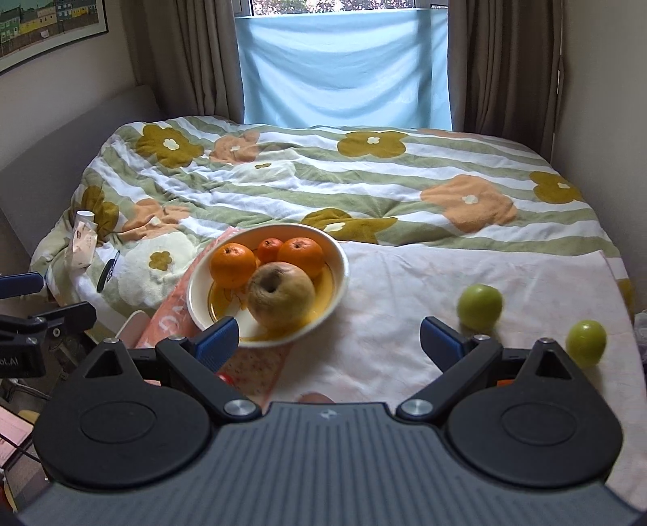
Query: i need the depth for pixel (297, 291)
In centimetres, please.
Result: Approximately 29.1 centimetres.
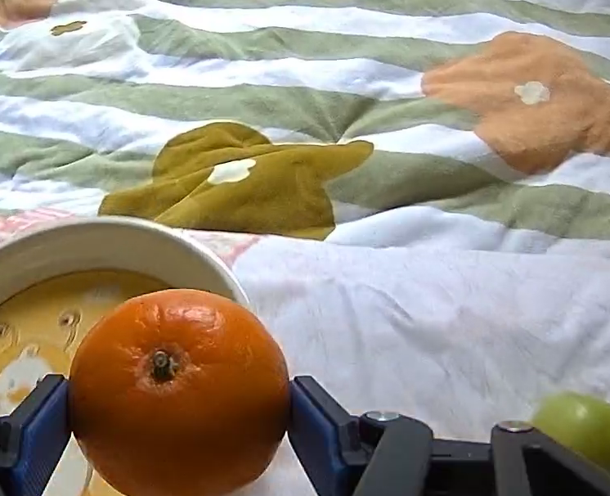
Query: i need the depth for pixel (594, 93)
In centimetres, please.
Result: Approximately 73.8 centimetres.
